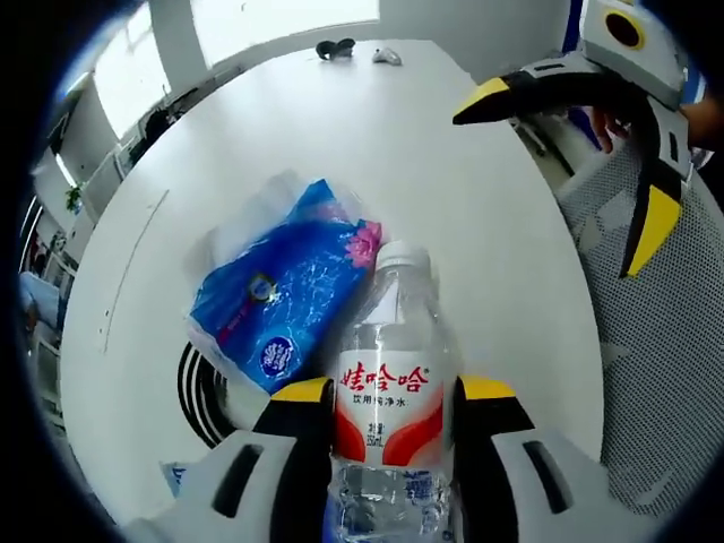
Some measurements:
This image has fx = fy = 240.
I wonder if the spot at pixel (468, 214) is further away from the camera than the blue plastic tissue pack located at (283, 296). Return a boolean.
true
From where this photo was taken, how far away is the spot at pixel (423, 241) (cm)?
18.2 cm
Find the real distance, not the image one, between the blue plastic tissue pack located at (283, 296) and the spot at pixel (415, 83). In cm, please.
49.6 cm
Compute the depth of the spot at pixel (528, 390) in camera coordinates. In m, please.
0.127 m
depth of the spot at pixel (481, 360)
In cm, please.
14.0 cm
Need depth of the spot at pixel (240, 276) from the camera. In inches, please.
4.5 in
